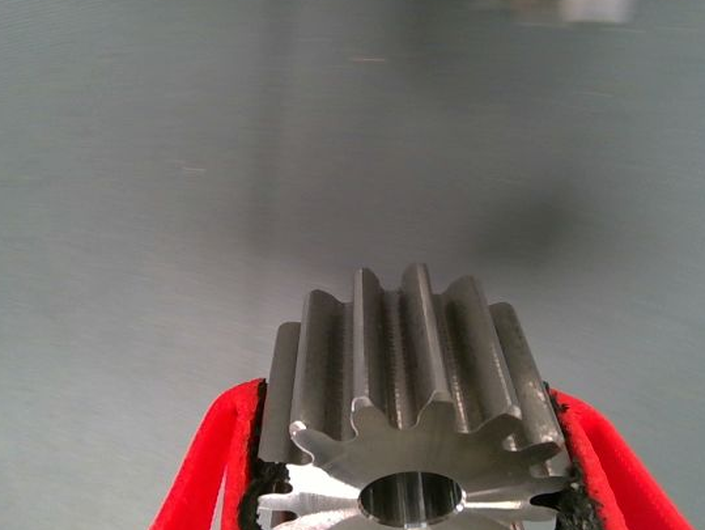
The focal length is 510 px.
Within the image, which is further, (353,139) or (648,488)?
(353,139)

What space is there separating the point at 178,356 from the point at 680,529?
145 mm

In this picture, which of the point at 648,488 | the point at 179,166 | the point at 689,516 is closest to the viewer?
the point at 648,488

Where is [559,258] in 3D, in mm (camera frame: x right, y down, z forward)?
(58, -2, 143)

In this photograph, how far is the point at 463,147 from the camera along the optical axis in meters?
0.125

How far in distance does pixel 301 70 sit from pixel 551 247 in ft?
0.267

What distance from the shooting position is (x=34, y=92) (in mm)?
119

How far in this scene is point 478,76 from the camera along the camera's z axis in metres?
0.116

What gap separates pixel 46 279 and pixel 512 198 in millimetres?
136

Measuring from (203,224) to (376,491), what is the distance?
0.281 feet

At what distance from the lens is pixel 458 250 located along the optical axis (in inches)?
5.61

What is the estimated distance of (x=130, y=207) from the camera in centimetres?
13.6

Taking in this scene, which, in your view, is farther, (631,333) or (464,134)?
(631,333)

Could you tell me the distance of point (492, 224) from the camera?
0.138 meters

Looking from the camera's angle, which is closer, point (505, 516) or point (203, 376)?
point (505, 516)

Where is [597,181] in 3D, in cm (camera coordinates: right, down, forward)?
(6.2, -2.1, 13.0)

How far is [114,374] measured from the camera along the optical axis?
0.175 metres

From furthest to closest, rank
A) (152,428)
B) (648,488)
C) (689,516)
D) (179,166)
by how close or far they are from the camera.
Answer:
(689,516), (152,428), (179,166), (648,488)

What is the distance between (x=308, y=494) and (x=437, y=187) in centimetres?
8.2

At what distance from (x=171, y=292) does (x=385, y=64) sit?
0.090 metres

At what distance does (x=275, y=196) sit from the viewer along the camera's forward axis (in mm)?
134

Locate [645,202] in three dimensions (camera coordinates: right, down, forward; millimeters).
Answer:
(76, -16, 133)

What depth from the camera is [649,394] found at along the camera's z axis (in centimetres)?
17.4
